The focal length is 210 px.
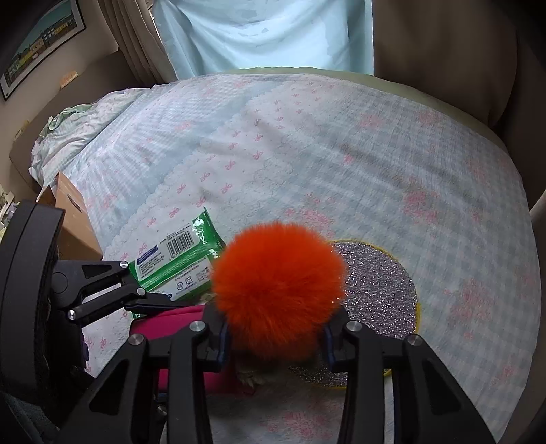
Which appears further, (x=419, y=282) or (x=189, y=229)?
(x=189, y=229)

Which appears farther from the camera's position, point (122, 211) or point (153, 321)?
point (122, 211)

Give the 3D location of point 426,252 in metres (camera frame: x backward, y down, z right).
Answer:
(-0.146, 0.016, 0.133)

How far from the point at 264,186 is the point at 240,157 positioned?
68 millimetres

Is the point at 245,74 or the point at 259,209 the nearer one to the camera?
the point at 259,209

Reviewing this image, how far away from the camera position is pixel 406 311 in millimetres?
112

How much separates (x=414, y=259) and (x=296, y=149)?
0.598 feet

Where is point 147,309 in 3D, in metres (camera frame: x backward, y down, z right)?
(-0.130, 0.057, -0.094)

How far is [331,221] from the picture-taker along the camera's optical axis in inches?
7.19

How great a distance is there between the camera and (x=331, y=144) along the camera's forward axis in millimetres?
236

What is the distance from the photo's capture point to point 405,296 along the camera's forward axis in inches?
4.61

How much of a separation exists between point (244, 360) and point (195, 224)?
135 millimetres

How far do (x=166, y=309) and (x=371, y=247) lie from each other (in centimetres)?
16.2

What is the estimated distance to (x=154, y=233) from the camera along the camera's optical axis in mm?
230

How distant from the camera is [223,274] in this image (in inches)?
3.59

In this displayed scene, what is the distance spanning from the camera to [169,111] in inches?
18.34

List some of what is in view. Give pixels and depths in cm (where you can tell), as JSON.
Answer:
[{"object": "cardboard box", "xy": [71, 211]}, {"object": "round glittery mat", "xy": [378, 290], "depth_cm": 12.5}, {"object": "bed cover", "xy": [307, 153], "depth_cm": 23.6}, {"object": "pouch", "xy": [177, 324]}, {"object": "pompom", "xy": [276, 280], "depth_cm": 8.3}]

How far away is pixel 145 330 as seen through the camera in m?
0.12
